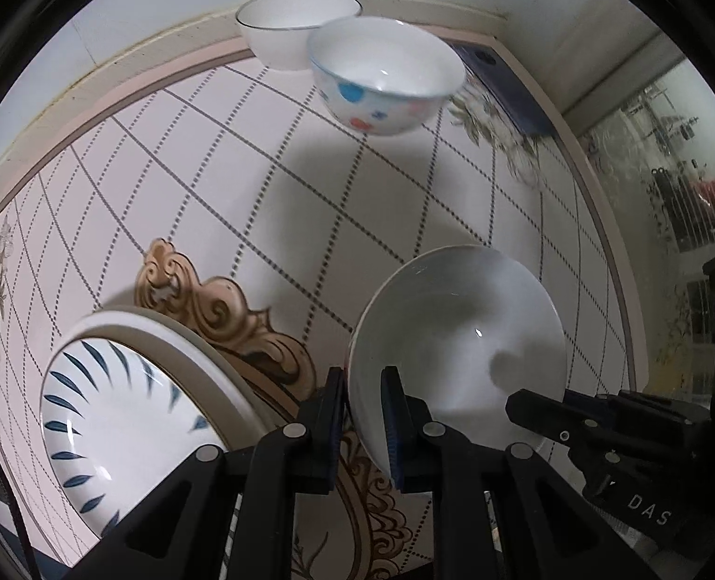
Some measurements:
foreground pick, the spot at 207,151 vs the spot at 378,488 = the spot at 378,488
foreground pick, the spot at 529,213 vs the spot at 427,112 = the spot at 427,112
foreground pick, the spot at 427,438 vs the spot at 429,356 = the spot at 427,438
the spot at 159,330 z-depth = 12.6 centimetres
